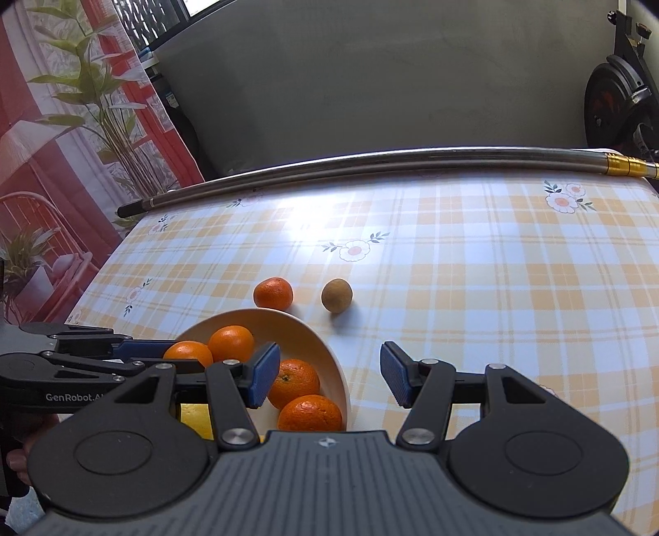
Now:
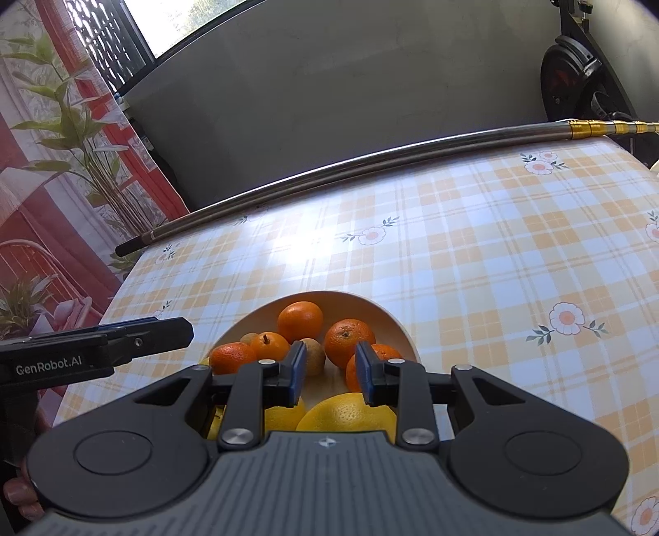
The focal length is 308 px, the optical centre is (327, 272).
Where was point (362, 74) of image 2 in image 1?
[399, 59]
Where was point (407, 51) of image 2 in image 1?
[449, 42]
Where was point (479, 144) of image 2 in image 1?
[500, 161]
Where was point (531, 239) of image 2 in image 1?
[528, 293]
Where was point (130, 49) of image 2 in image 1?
[166, 4]
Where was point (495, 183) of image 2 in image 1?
[506, 212]
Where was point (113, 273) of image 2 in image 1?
[116, 231]
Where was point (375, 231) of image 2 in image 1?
[359, 245]
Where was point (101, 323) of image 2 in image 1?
[88, 289]
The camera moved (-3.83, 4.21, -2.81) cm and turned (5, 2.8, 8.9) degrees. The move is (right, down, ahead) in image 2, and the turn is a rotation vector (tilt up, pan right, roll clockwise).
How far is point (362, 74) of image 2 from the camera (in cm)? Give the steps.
Match in image 1: (399, 59)
Lens distortion: too large to triangulate
Depth by eye: about 112.4 cm
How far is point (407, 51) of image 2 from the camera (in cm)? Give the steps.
Match in image 1: (449, 42)
Lens distortion: too large to triangulate
Depth by eye: about 101.2 cm
